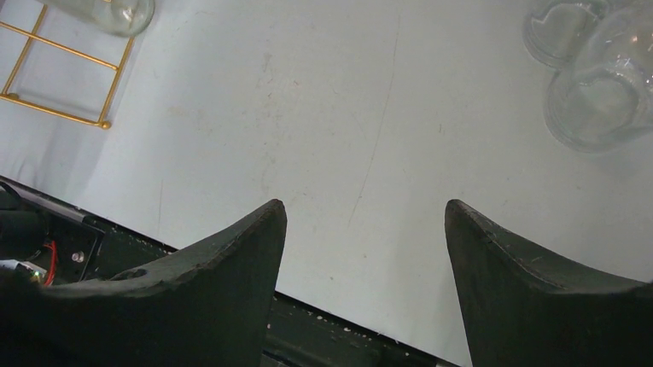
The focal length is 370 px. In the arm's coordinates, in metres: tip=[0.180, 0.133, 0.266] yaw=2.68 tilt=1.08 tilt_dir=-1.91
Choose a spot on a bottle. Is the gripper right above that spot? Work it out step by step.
Bottle: at (637, 81)
Going straight down, the gripper lands at: (419, 222)
Gap right in the picture ≈ 0.230 m
Gap up in the picture ≈ 0.142 m
Picture right, in the arm's axes = (cos(yaw), sin(yaw)) = (cos(2.68), sin(2.68)) = (-0.895, 0.445)
Picture up, in the arm's axes = (-sin(yaw), cos(yaw)) = (-0.445, -0.895)
Move = gap right × picture right + gap up × picture up = 0.230 × (-0.895, 0.445) + 0.142 × (-0.445, -0.895) = (-0.269, -0.025) m
Goal = tip + move = (0.180, 0.133) + (-0.269, -0.025) = (-0.089, 0.108) m
Length of the move = √((-0.269)² + (-0.025)²) = 0.270 m
Lined up (within 0.02 m)? 0.270 ≥ 0.02, so no
